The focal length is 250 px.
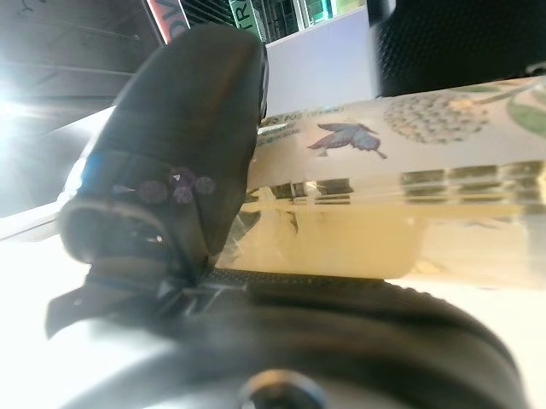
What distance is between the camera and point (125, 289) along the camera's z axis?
0.181 feet

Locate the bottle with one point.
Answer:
[410, 179]
